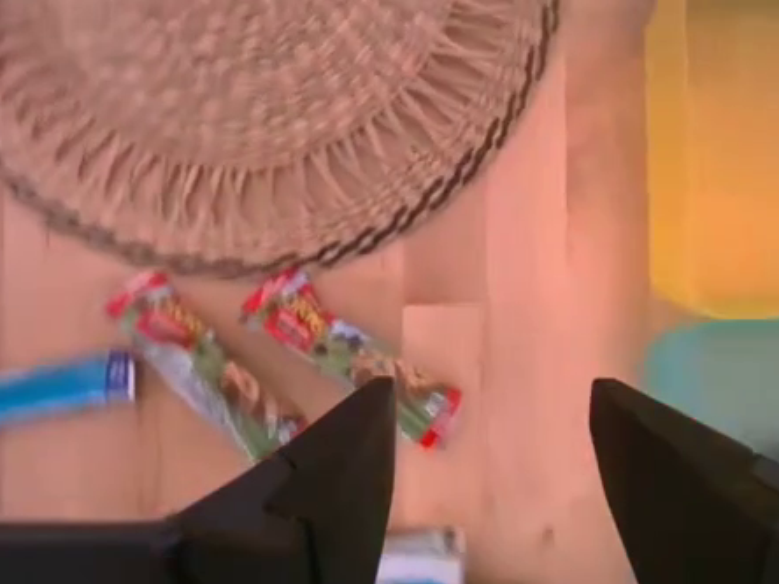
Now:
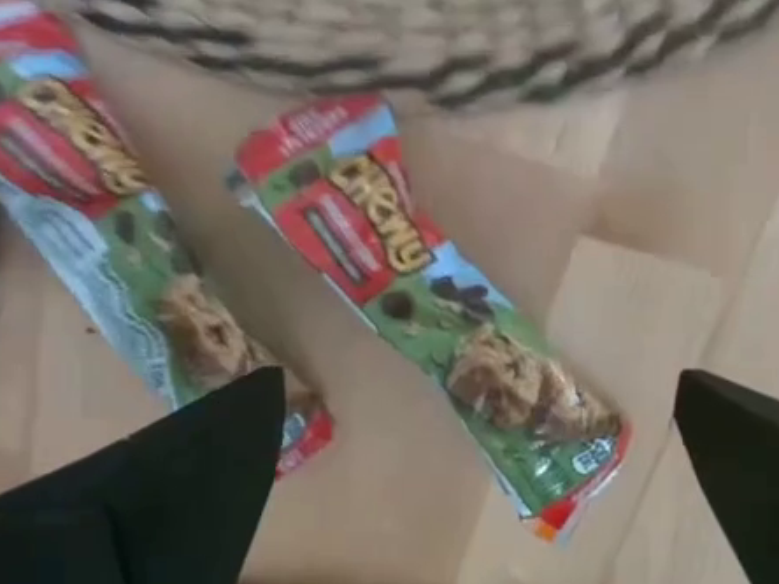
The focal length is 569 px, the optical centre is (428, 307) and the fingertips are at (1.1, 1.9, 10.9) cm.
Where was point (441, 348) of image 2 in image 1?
[343, 365]
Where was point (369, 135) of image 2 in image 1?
[296, 284]
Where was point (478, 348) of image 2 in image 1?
[359, 360]
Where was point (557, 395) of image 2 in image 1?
[406, 375]
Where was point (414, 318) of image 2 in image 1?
[329, 353]
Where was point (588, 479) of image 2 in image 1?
[437, 416]
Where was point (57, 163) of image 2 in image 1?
[171, 326]
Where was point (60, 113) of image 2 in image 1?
[169, 308]
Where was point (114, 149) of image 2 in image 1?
[193, 317]
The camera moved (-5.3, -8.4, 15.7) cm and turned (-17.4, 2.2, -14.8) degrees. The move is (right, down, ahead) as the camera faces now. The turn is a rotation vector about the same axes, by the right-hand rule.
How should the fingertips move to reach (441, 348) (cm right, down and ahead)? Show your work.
In image 1: (343, 365)
Lens distortion: small
Without the rotation = (343, 365) rotated by (17.4, -2.2, 14.8) degrees = (329, 165)
Parallax in y = 165 - 348 = -183 px
Pixels from centre = 165 - 307 = -142 px
Depth = (focal length * move down - pixels from centre * move ahead) / parallax = (569 * (-8.4) - (-142) * 15.7) / (-183) = (-4779.6 - (-2229.4)) / (-183) = -2550.2 / (-183) = 13.9 cm
Right of the camera = (x - centre x) * depth / focal length = (441 - 428) * 13.9 / 569 = 0.3 cm
Down from the camera = (y - centre y) * depth / focal length = (348 - 307) * 13.9 / 569 = 1.0 cm
From the fingertips = (right, down, depth) - fingertips = (0.3, 1.0, 13.9) - (1.1, 1.9, 10.9) = (-0.8, -0.9, 3.0) cm
Between the fingers? no
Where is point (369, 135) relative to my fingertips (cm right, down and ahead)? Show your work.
In image 1: (296, 284)
Lens distortion: small
Without the rotation = (296, 284) rotated by (17.4, -2.2, 14.8) degrees = (297, 64)
Parallax in x = 297 - 369 = -72 px
Pixels from centre = 297 - 428 = -131 px
Depth = (focal length * move right - pixels from centre * move ahead) / parallax = (569 * (-5.3) - (-131) * 15.7) / (-72) = (-3015.7 - (-2056.7)) / (-72) = -959 / (-72) = 13.3 cm
Right of the camera = (x - centre x) * depth / focal length = (369 - 428) * 13.3 / 569 = -1.4 cm
Down from the camera = (y - centre y) * depth / focal length = (135 - 307) * 13.3 / 569 = -4.0 cm
From the fingertips = (right, down, depth) - fingertips = (-1.4, -4.0, 13.3) - (1.1, 1.9, 10.9) = (-2.5, -5.9, 2.4) cm
Between the fingers? no
